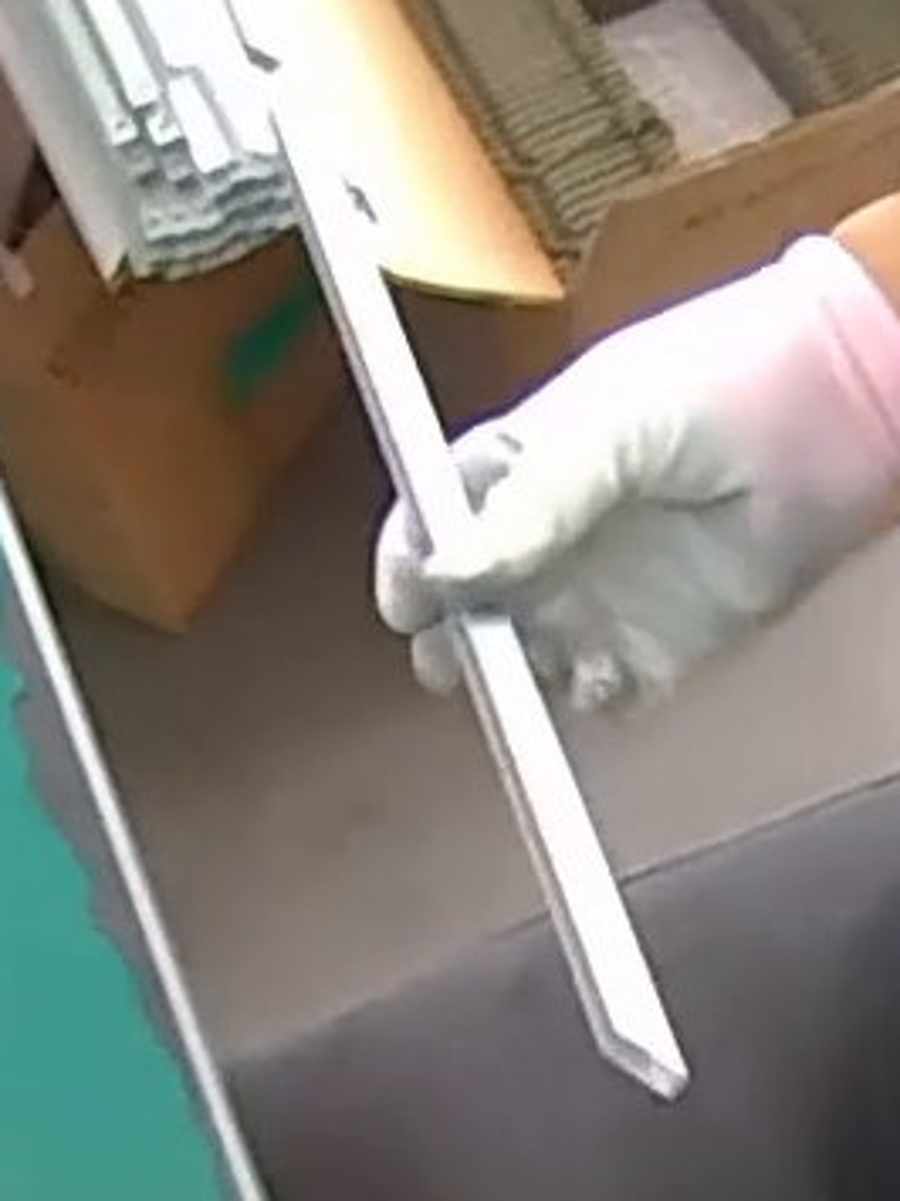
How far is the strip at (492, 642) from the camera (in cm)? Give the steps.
Opposite edges: (278, 80), (657, 1097)
True span: about 26.7 cm
Span in pixels = sqrt((657 - 278)^2 + (1097 - 80)^2) = 1085 px
Focal length: about 2000 px
Distance = focal length * true span / span in pixels = 2000 * 26.7 / 1085 = 49.2 cm
